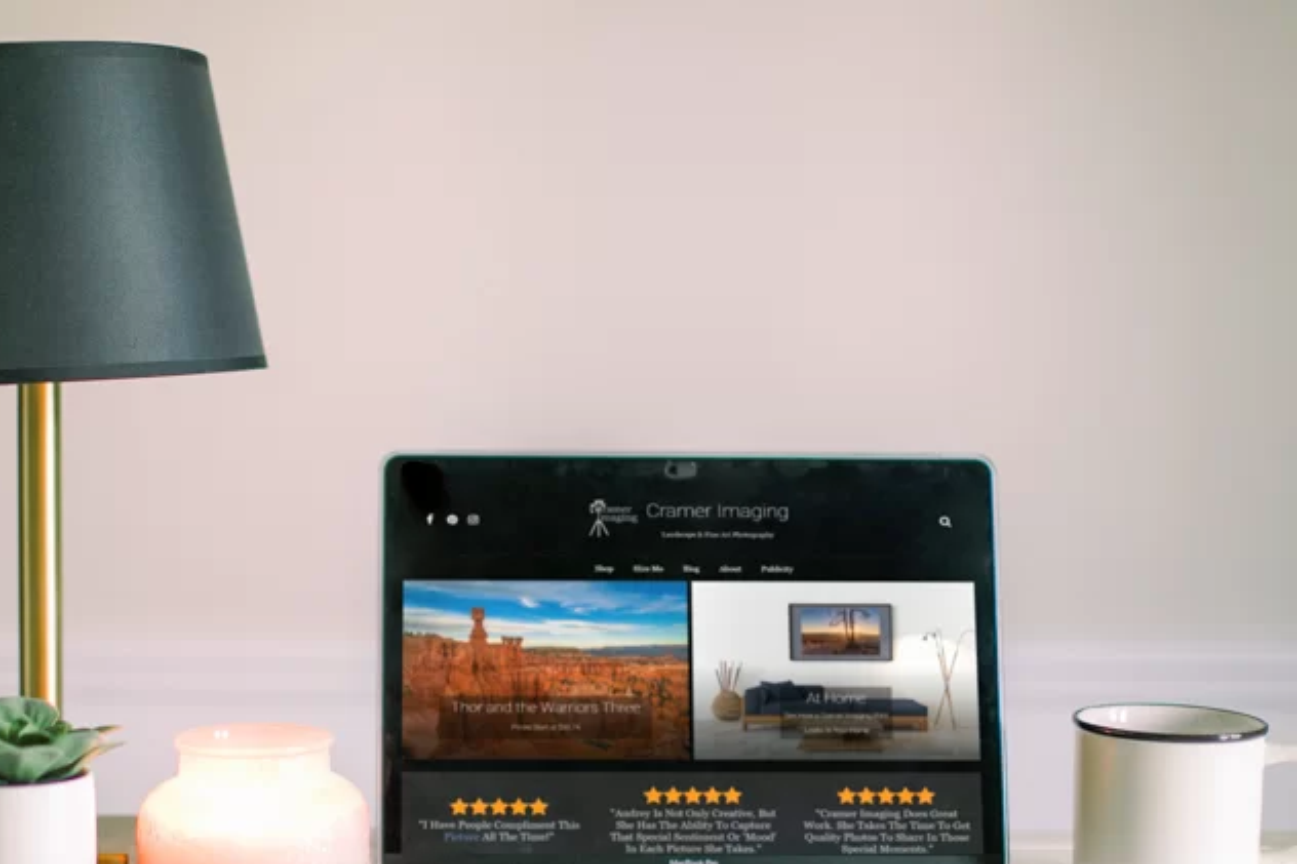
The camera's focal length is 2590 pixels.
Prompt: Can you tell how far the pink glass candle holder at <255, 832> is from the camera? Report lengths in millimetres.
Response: The depth is 1352 millimetres.

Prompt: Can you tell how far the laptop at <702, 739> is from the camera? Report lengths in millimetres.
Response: The depth is 1431 millimetres.

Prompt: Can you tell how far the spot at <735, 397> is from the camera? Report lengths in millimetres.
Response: The depth is 1855 millimetres.

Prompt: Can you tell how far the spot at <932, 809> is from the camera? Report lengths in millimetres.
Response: The depth is 1425 millimetres.

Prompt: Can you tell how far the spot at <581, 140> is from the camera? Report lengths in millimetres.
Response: The depth is 1827 millimetres.

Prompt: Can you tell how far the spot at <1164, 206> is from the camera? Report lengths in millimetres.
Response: The depth is 1844 millimetres.

